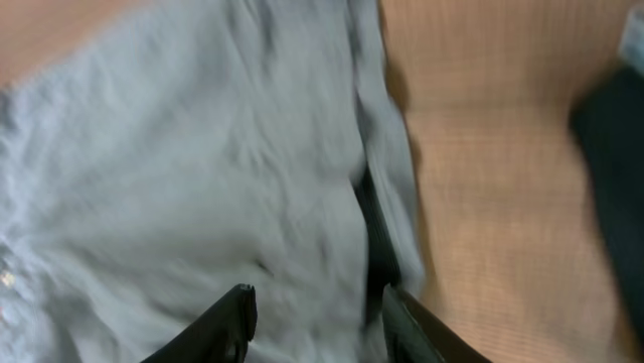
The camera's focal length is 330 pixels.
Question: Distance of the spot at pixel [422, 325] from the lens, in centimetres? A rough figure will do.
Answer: Around 7 centimetres.

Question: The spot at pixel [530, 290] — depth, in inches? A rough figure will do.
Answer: Depth: 6 inches.

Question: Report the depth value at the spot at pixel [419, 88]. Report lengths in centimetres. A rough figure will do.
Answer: Roughly 18 centimetres from the viewpoint.

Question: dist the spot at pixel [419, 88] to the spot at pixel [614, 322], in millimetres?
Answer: Around 135 millimetres, point to point.

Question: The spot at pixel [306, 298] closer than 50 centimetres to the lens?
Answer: Yes.

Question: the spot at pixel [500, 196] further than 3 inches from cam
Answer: Yes.

